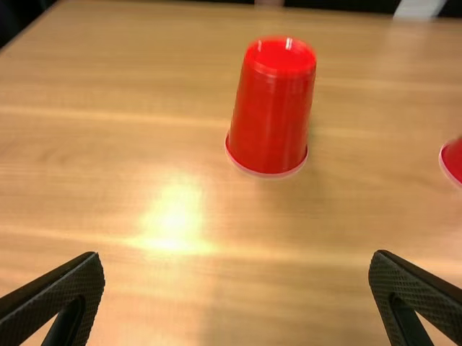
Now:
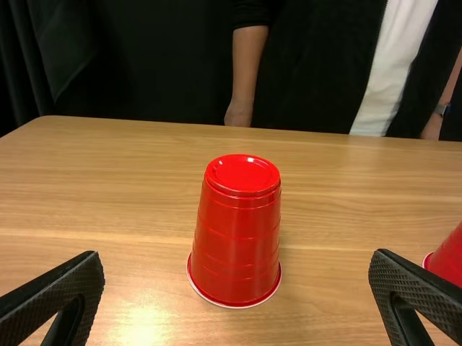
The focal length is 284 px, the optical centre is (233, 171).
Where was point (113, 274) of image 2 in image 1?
[163, 147]
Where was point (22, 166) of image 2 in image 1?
[62, 52]
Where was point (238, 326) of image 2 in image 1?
[269, 189]
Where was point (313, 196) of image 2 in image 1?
[345, 83]
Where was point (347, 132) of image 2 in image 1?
[394, 13]
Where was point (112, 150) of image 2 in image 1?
[143, 35]
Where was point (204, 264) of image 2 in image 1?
[242, 139]
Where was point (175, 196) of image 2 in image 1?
[210, 81]
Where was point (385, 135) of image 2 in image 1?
[436, 16]
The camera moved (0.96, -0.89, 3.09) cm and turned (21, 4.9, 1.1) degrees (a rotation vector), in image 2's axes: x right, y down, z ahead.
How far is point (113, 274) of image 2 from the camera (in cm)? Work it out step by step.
In image 1: (163, 147)
Lens distortion: small
Corrected for the turn = (163, 147) rotated by (-21, -4.9, -1.1) degrees = (134, 256)
Disparity in x = 134 − 113 = 21 px
Pixels from centre = 134 − 233 = -99 px
Depth = (focal length × move right − pixels from centre × move ahead) / disparity = (284 × 0.96 − (-99) × 3.09) / 21 = (272.64 − (-305.91)) / 21 = 578.55 / 21 = 27.5 cm
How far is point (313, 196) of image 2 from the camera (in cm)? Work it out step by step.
In image 1: (345, 83)
Lens distortion: small
Corrected for the turn = (345, 83) rotated by (-21, -4.9, -1.1) degrees = (313, 189)
Disparity in y = 189 − 196 = -7 px, too small to triangulate
Estimated depth ≈ 40.7 cm
